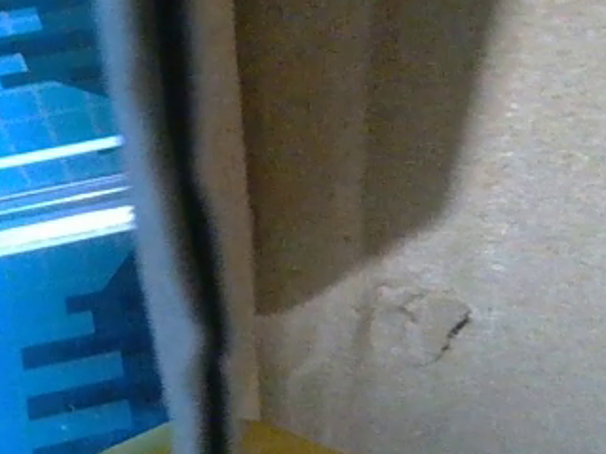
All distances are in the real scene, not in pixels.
A straight line from point [54, 170] to point [42, 177] would be 0.7 inches long.
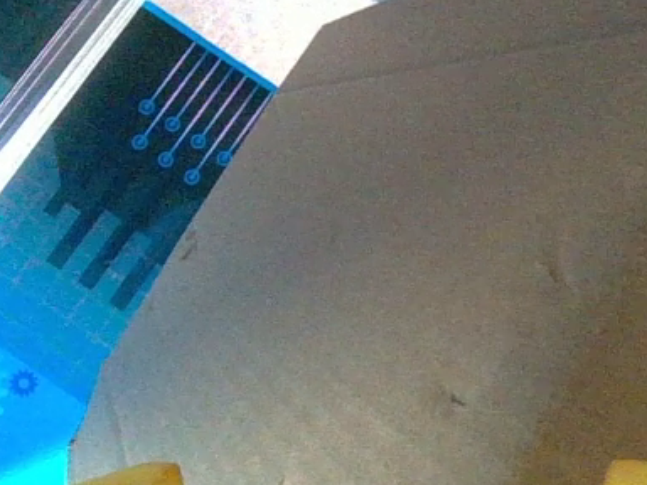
A straight line from point [106, 15] to point [48, 49] would be 3.0 inches long.
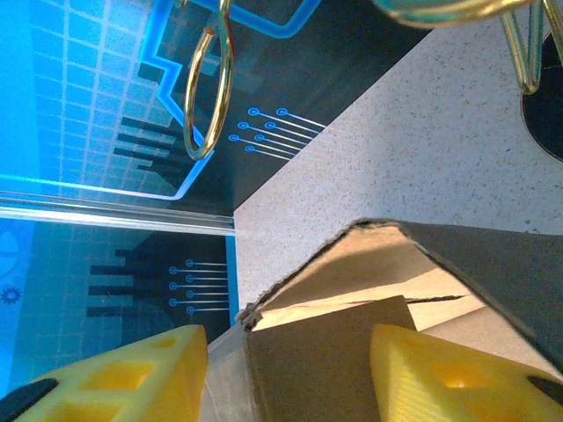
A straight line from point [396, 339] to point [470, 225] would be 12.2 inches long.
